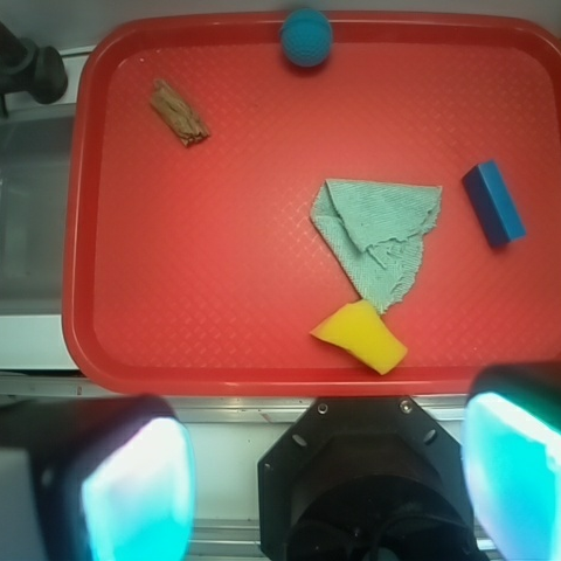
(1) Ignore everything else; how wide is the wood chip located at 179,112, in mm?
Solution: 24 mm or so.
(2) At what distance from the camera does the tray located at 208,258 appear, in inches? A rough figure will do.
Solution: 11 in, roughly.
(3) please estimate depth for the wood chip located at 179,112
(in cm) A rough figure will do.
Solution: Its depth is about 29 cm.
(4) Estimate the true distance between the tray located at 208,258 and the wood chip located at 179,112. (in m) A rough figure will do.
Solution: Close to 0.12 m.
